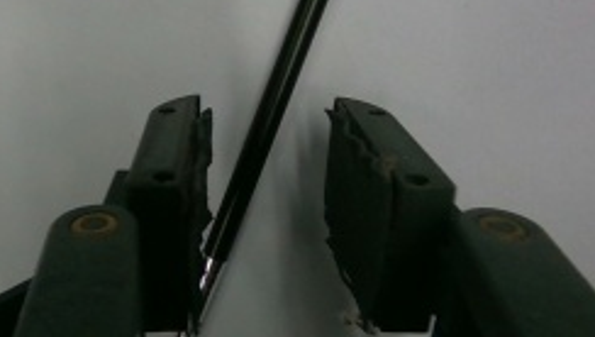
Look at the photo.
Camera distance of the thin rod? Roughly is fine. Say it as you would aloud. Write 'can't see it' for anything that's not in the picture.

one hundred thirteen millimetres

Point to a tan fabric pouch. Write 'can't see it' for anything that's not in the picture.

can't see it

